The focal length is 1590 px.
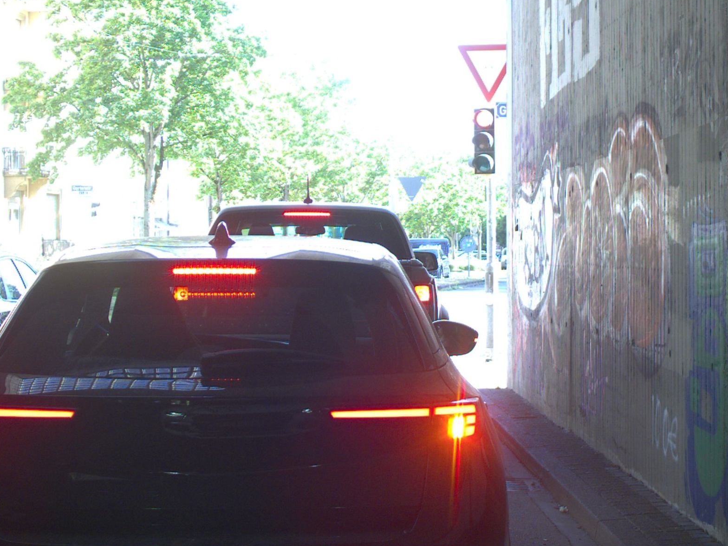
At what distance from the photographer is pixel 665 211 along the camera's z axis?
901 cm

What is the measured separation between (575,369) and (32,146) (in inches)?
2131

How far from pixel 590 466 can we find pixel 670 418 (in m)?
1.74

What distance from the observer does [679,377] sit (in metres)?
8.68

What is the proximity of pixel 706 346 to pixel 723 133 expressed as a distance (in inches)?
43.4

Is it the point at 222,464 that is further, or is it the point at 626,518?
the point at 626,518

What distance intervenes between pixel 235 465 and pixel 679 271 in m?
4.87

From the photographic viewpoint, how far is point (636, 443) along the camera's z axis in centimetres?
990

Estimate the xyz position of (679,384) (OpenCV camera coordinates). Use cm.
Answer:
(171, 60, 862)

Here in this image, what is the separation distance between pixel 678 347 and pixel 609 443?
91.6 inches

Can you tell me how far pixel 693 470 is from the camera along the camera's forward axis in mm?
8294

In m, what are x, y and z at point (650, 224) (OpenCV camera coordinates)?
(1.70, -0.29, 9.44)

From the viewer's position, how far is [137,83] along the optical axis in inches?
2384

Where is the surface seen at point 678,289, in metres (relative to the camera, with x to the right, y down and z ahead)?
(1.72, 0.09, 8.70)

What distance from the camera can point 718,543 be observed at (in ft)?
25.0

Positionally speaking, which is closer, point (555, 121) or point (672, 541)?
point (672, 541)

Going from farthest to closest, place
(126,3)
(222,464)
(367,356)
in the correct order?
(126,3)
(367,356)
(222,464)

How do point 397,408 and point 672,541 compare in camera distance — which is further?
point 672,541

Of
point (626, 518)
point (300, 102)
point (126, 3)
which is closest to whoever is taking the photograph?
point (626, 518)

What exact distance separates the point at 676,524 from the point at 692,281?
1.26 metres

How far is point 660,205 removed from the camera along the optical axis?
9076 millimetres

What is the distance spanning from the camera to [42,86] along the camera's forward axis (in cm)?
5668

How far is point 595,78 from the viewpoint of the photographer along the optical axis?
448 inches
